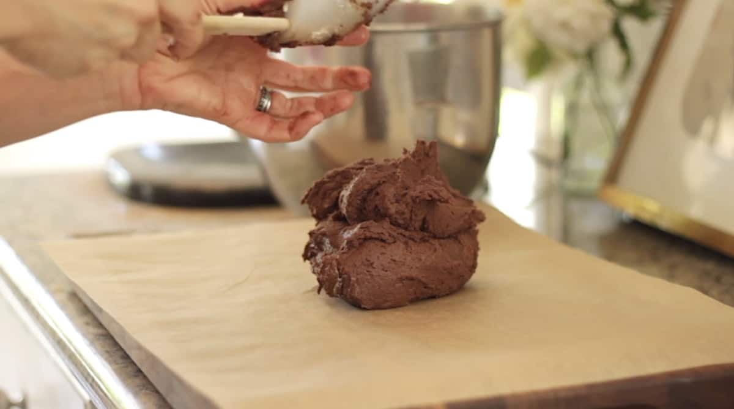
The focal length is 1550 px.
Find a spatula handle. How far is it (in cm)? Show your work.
Position in the image: (243, 25)
Edge pixels: (204, 25), (290, 25)
Apparent size = 290 - 204 = 86 px
True size ≈ 6.3 cm
Depth = focal length * true size / apparent size = 1550 * 6.3 / 86 = 113.5 cm
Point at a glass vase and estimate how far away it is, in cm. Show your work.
Position in the image: (589, 129)
Edge pixels: (582, 195), (594, 70)
Apparent size = sqrt((594 - 582)^2 + (195 - 70)^2) = 126 px
True size ≈ 13.4 cm
Depth = focal length * true size / apparent size = 1550 * 13.4 / 126 = 164.8 cm
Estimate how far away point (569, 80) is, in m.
1.655
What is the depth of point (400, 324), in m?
1.094
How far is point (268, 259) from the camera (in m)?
1.244
